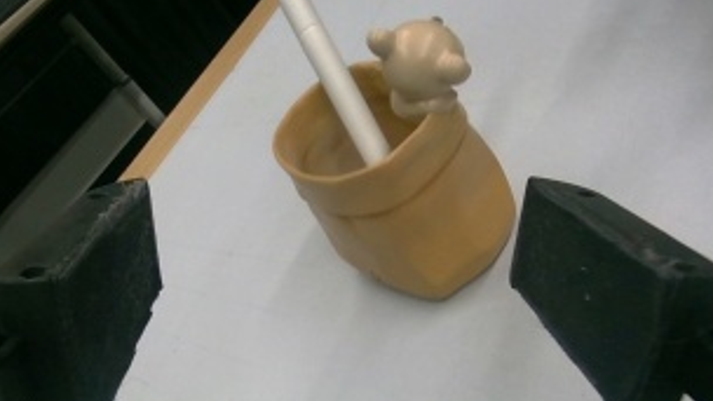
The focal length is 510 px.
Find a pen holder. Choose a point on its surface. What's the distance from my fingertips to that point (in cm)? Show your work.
Where the fingertips would meet: pixel (332, 222), depth ≈ 10.8 cm
Pen holder: pixel (413, 214), depth ≈ 18.4 cm
Forward = object depth - fingertip depth = 18.4 - 10.8 = 7.6 cm
Right of the fingertips ≈ 3.3 cm
Down from the fingertips ≈ -0.6 cm
Distance = √(forward² + right² + down²) = √(7.6² + 3.3² + (-0.6)²) = 8.3 cm
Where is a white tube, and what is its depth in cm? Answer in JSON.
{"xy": [294, 1], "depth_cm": 21.5}
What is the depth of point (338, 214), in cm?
19.3
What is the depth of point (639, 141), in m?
0.22
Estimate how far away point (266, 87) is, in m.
0.43
